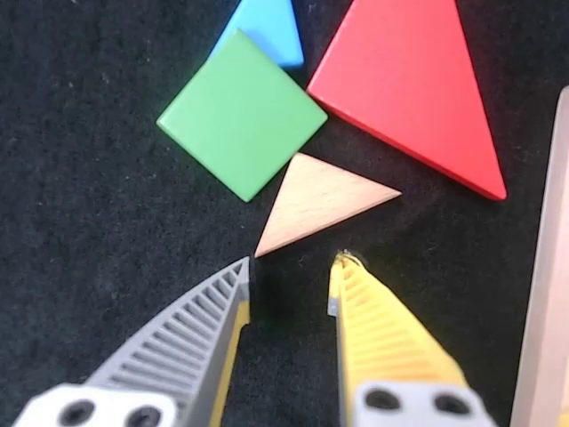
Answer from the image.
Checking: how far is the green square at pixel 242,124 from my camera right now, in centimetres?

11.6

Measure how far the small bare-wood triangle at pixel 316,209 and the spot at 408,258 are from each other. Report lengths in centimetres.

3.5

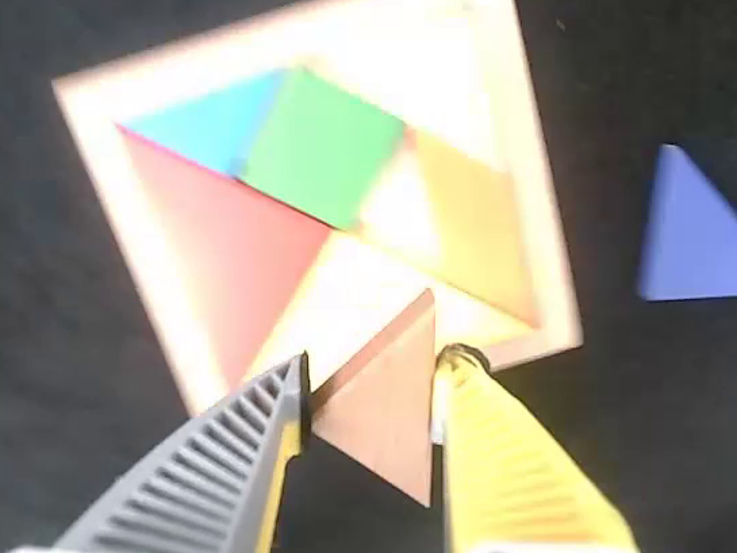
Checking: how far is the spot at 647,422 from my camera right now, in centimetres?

21.1

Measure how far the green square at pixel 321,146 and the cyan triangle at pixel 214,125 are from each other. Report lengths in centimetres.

3.1

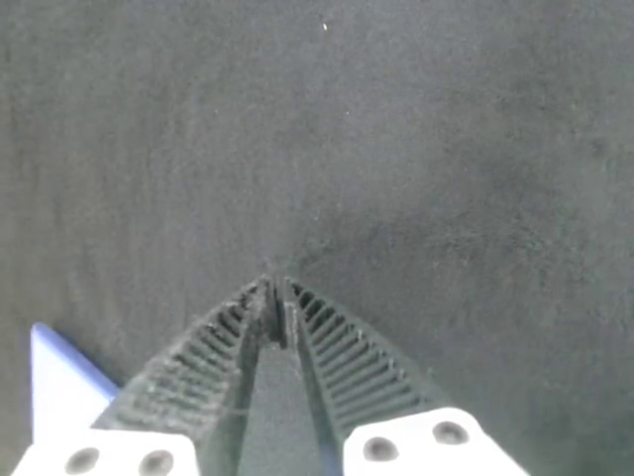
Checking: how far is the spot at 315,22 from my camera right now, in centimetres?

14.4

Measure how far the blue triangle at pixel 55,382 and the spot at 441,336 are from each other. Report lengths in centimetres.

11.7

